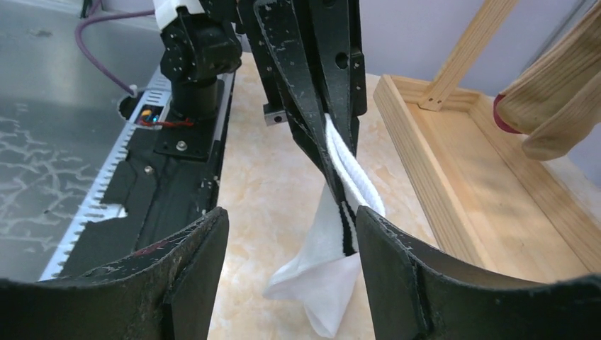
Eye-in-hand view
The difference in camera distance, the point at (393,43) minus the point at (106,120), is twelve inches.
Of the point at (438,107) and the point at (390,258), the one with the larger depth is the point at (438,107).
The depth of the point at (193,283) is four inches.
The estimated distance from the point at (438,107) to the point at (393,43) is eight inches.
The camera is separated from the point at (132,245) by twelve inches.
The distance from the camera to the point at (525,39) comes out to twenty-nine inches.
